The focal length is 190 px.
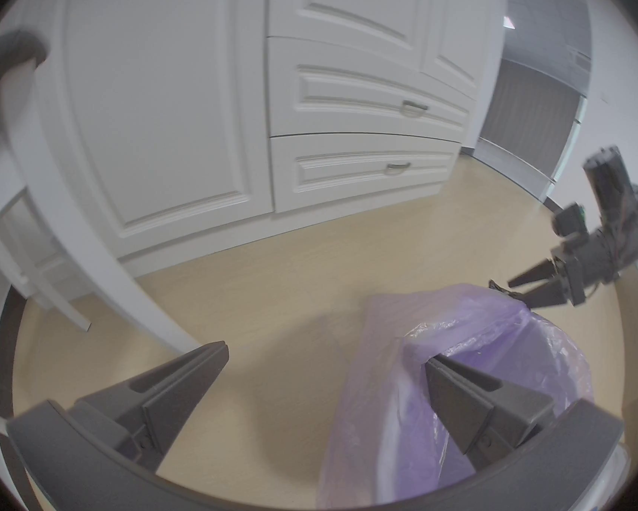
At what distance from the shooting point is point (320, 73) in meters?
0.278

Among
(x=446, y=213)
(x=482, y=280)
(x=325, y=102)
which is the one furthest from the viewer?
(x=446, y=213)

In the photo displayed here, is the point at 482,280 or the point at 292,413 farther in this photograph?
the point at 482,280

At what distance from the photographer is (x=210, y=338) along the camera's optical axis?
1.051 ft

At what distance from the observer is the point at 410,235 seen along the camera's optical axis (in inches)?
22.80

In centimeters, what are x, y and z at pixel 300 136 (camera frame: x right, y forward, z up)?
(-3.8, 35.6, 24.3)

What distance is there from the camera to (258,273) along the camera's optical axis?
1.430ft

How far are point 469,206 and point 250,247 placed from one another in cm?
99.8

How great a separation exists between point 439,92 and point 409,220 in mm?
430

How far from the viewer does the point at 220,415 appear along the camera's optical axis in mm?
232

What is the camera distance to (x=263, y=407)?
0.252 metres

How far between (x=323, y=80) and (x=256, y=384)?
558 millimetres

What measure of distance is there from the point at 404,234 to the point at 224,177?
0.521 m

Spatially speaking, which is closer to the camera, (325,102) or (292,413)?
(292,413)

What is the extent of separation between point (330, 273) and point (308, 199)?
0.194 meters

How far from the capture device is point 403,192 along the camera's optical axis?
0.678 m

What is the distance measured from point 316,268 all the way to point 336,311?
11.9 centimetres

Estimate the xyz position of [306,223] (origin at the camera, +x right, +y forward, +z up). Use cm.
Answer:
(-3.6, 55.1, 9.2)

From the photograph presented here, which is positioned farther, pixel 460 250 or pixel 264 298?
pixel 460 250

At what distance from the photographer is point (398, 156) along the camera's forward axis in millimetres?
523

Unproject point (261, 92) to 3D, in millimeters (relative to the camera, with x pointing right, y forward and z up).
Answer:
(-98, 263, 281)

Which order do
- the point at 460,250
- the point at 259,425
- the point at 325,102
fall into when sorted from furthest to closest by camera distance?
the point at 460,250
the point at 325,102
the point at 259,425

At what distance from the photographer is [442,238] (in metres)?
0.585
